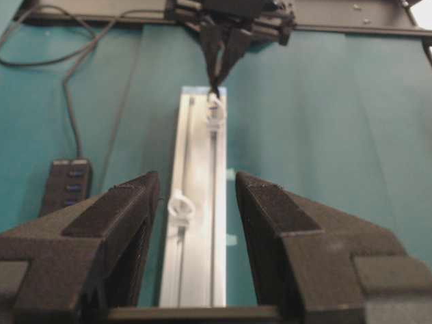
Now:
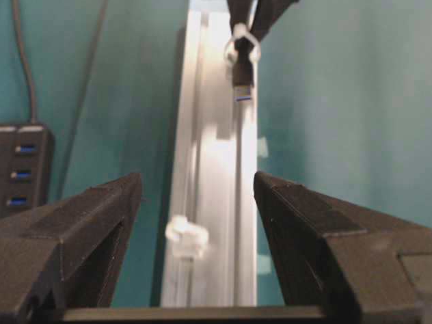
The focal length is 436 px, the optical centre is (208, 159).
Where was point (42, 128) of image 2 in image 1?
[86, 161]
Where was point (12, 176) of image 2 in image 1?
[67, 187]
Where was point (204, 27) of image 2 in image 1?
[192, 104]
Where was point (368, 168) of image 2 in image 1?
[301, 184]
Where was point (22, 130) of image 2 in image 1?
[73, 162]
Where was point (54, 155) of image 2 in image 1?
[92, 180]
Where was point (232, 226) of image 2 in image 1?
[210, 215]
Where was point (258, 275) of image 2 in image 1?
[228, 246]
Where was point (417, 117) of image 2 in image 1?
[333, 155]
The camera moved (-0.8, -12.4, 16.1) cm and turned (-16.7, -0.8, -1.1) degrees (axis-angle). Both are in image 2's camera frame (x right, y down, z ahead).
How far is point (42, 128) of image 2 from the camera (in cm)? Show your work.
In image 1: (86, 161)
Lens distortion: small
With the camera's turn undone = (86, 161) rotated by (16.7, 0.8, 1.1) degrees = (89, 28)
Parallax in y = 28 - 128 = -100 px
Pixels from centre = 28 - 159 = -131 px
Depth = (focal length * move down - pixels from centre * move ahead) / parallax = (436 * (-12.4) - (-131) * 16.1) / (-100) = (-5406.4 - (-2109.1)) / (-100) = -3297.3 / (-100) = 33.0 cm
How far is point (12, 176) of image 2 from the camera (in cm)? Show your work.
In image 1: (67, 187)
Lens distortion: small
With the camera's turn undone = (67, 187) rotated by (16.7, 0.8, 1.1) degrees = (71, 56)
Parallax in y = 56 - 176 = -120 px
Pixels from centre = 56 - 159 = -103 px
Depth = (focal length * move down - pixels from centre * move ahead) / parallax = (436 * (-12.4) - (-103) * 16.1) / (-120) = (-5406.4 - (-1658.3)) / (-120) = -3748.1 / (-120) = 31.2 cm
